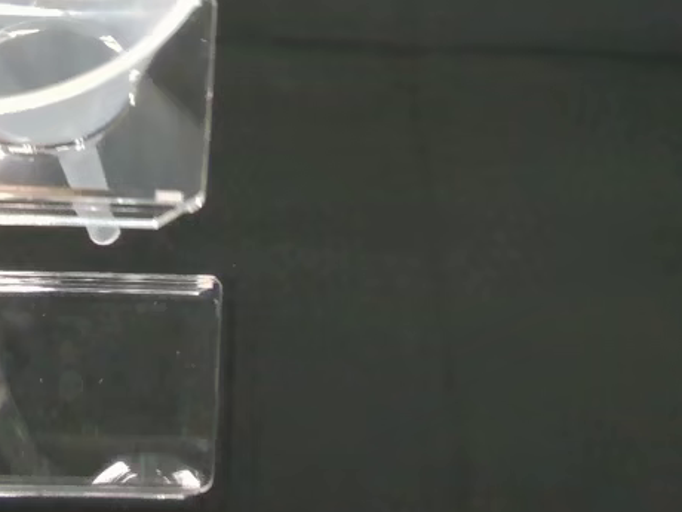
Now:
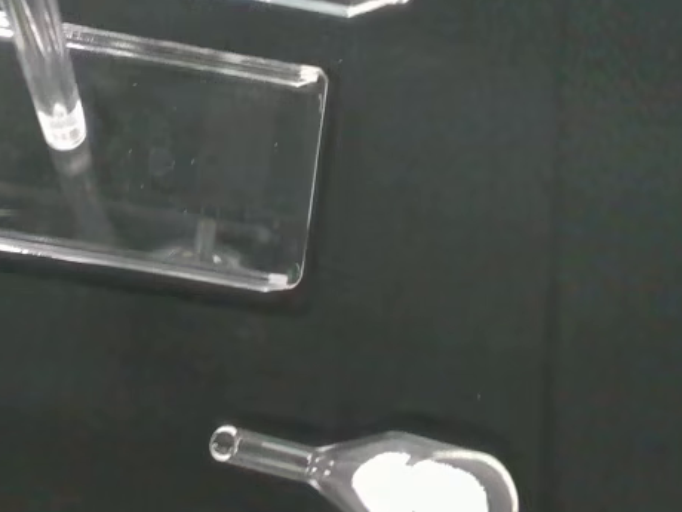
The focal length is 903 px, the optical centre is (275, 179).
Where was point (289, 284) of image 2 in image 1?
[202, 487]
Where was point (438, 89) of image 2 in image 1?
[325, 280]
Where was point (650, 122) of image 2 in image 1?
[520, 284]
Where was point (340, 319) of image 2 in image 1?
out of view
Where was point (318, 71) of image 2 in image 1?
[212, 278]
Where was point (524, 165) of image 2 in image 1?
[412, 339]
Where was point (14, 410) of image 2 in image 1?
out of view
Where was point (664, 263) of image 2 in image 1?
[555, 413]
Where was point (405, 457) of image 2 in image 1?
out of view
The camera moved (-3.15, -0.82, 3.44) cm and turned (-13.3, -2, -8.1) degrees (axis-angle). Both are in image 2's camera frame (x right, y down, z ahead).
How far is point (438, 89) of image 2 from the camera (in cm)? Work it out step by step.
Same point in image 1: (325, 280)
Lens distortion: small
Corrected for the turn = (325, 280) rotated by (13.3, 2, 8.1) degrees = (357, 78)
Disparity in x = 357 - 438 = -81 px
Pixels from centre = 357 - 275 = 82 px
Depth = (focal length * move right - pixels from centre * move ahead) / disparity = (903 * (-3.15) - 82 * 3.44) / (-81) = (-2844.45 - 282.08) / (-81) = -3126.53 / (-81) = 38.6 cm
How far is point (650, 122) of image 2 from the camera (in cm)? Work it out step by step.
Same point in image 1: (520, 284)
Lens distortion: small
Corrected for the turn = (520, 284) rotated by (13.3, 2, 8.1) degrees = (551, 110)
Disparity in x = 551 - 650 = -99 px
Pixels from centre = 551 - 275 = 276 px
Depth = (focal length * move right - pixels from centre * move ahead) / disparity = (903 * (-3.15) - 276 * 3.44) / (-99) = (-2844.45 - 949.44) / (-99) = -3793.89 / (-99) = 38.3 cm
